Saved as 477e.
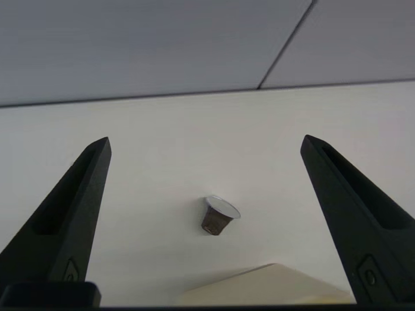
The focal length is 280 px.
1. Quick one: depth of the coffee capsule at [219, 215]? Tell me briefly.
Estimated at 0.254 meters.
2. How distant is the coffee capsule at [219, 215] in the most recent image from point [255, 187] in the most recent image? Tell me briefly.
Roughly 0.059 meters in a straight line.
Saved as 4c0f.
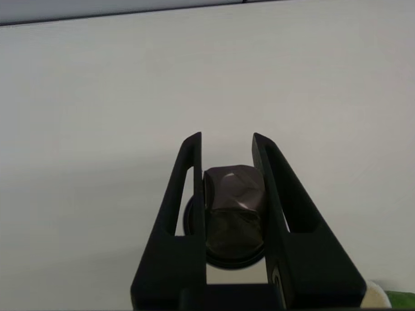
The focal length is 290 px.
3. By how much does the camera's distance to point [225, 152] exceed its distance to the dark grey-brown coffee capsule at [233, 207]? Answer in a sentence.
Point [225, 152] sits 0.150 meters further back.
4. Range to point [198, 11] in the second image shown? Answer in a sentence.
The depth is 0.243 meters.
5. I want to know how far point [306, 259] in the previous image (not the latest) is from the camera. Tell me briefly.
Looks like 0.281 meters.
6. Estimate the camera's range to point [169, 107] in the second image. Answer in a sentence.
It's about 0.238 meters away.
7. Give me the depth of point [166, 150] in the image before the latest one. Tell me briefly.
0.292 meters from the camera.
